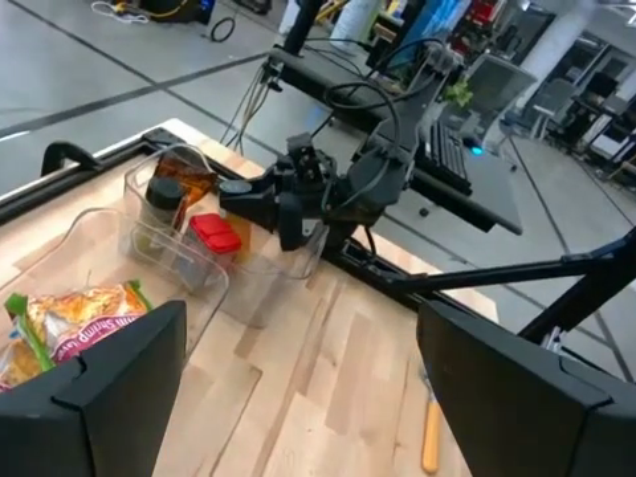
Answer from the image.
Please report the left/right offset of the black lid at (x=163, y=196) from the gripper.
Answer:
Left 13.3 cm
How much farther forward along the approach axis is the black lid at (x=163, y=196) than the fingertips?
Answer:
40.0 cm
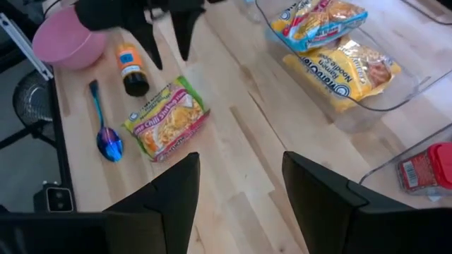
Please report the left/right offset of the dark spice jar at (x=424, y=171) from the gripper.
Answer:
Right 21.3 cm
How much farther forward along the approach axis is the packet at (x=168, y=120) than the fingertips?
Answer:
25.8 cm
